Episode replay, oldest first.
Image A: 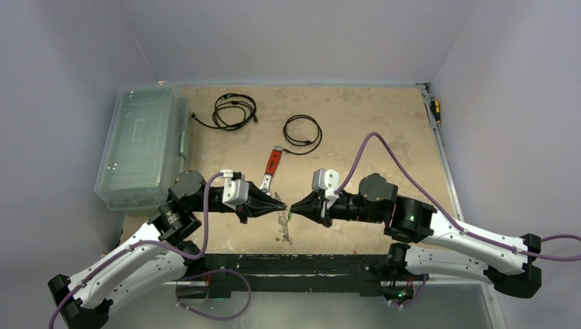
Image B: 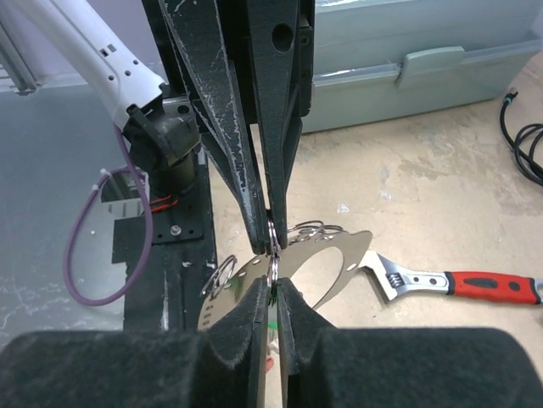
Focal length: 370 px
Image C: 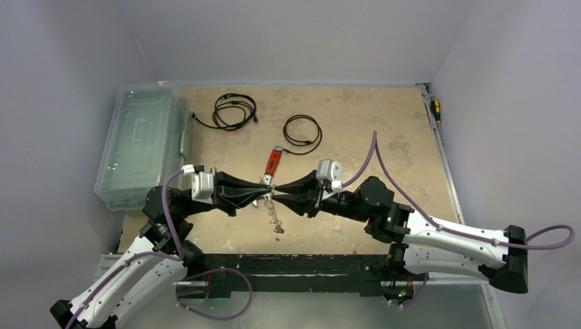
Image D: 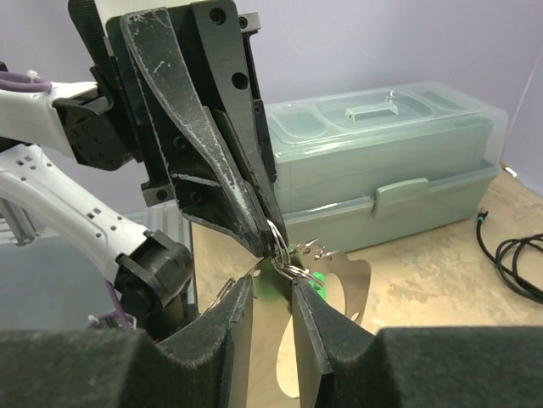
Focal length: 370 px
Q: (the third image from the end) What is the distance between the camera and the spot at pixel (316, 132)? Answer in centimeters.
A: Estimated at 60.2cm.
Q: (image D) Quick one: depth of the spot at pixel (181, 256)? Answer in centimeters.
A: 45.4cm.
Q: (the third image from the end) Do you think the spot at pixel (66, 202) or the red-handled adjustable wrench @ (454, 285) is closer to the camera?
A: That would be the red-handled adjustable wrench @ (454, 285).
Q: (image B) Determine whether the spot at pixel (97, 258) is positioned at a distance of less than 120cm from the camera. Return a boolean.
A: True
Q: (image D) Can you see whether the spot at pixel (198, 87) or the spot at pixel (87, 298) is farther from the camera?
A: the spot at pixel (87, 298)
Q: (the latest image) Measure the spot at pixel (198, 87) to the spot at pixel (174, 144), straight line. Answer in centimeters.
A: Just about 2.9cm.
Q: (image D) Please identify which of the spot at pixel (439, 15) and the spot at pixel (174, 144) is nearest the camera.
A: The spot at pixel (174, 144) is closer to the camera.
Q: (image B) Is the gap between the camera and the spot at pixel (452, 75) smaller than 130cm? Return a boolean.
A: True
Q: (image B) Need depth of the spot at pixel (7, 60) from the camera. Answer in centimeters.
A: 61.6cm.
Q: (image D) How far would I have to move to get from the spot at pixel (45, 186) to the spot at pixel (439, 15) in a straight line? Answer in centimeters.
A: Roughly 68.5cm in a straight line.
